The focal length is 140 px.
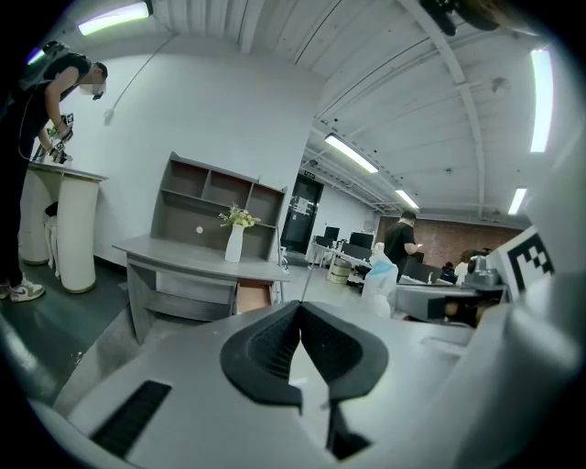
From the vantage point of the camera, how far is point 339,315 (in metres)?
0.077

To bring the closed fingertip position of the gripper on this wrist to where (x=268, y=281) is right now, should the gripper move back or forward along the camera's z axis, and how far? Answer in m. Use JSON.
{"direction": "forward", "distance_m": 0.669}

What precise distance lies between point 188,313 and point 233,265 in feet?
1.744

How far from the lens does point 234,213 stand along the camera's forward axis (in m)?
0.788

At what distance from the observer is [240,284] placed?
2.505 feet

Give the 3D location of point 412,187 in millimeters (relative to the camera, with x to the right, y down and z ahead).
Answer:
(3118, -1229, 2910)

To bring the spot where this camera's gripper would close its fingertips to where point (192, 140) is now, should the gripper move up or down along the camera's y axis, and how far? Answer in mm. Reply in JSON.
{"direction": "up", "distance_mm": 777}

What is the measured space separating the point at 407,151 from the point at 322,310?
3145 mm

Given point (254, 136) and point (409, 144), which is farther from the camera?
point (409, 144)

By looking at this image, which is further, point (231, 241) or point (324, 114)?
point (324, 114)

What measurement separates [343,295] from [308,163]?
125.42 inches

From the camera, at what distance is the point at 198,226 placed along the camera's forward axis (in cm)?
92.7

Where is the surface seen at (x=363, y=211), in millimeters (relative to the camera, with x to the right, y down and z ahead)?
(2581, -851, 4880)

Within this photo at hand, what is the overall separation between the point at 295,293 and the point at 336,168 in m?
2.972

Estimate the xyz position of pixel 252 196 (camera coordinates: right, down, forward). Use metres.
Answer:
(-0.338, -0.296, 1.053)

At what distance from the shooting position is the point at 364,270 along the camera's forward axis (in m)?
2.919

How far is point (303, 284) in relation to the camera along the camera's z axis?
2602mm

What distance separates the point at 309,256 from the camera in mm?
4291

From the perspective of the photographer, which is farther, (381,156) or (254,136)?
(381,156)

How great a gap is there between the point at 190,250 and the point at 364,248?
265.6cm

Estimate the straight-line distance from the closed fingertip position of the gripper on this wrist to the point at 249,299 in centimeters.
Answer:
74.0

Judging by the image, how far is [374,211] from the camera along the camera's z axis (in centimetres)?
511.2

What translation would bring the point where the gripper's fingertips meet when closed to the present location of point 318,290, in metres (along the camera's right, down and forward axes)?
(0.429, 1.015, 2.337)

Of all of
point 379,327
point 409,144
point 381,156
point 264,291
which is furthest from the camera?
point 381,156

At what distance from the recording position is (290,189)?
1174mm

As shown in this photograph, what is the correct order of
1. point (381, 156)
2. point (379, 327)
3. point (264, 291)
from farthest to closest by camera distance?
point (381, 156)
point (264, 291)
point (379, 327)

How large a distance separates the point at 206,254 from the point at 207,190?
45.3cm
